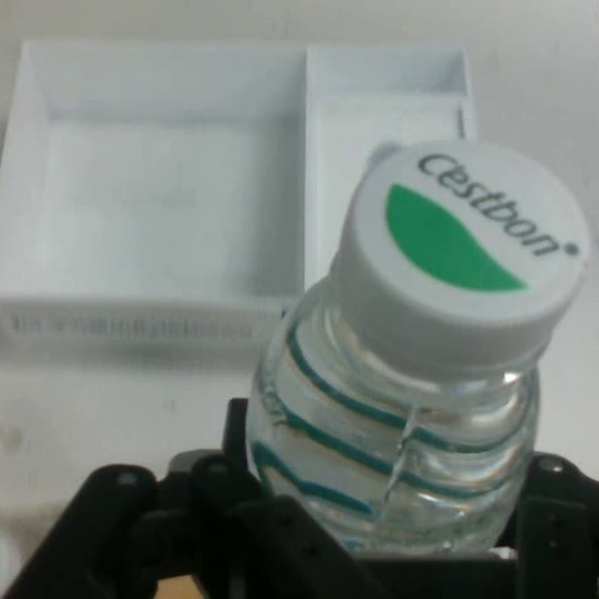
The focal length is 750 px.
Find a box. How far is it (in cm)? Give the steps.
Position in the image: (159, 212)
Edge pixels: (221, 352), (231, 43)
Apparent size = sqrt((231 - 221)^2 + (352 - 43)^2) = 309 px
Physical size ≈ 20.6 cm
Distance from the camera = focal length * physical size / apparent size = 750 * 20.6 / 309 = 50.0 cm
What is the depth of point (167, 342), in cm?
47.2
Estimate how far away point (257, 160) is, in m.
0.548
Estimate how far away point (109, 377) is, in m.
0.485
